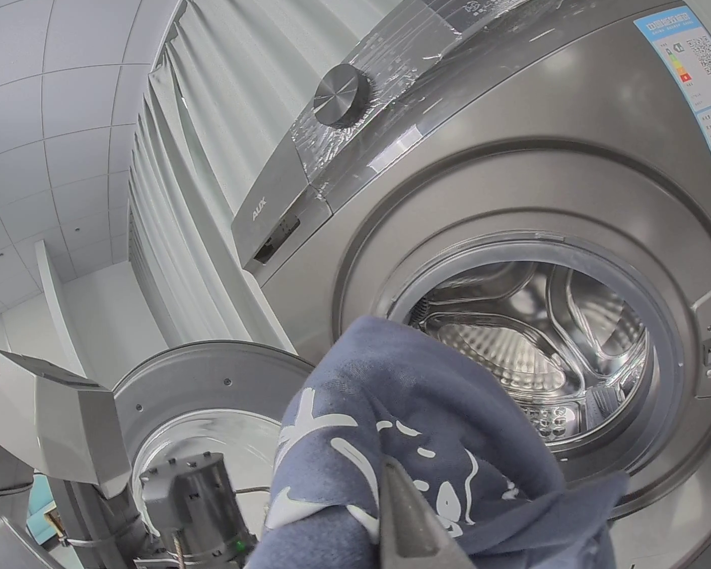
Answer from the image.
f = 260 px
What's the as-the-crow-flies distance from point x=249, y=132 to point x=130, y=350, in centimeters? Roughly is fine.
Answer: 352
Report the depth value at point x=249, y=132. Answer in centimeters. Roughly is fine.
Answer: 108
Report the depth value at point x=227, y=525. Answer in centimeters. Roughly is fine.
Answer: 11
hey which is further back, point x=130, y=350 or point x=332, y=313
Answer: point x=130, y=350
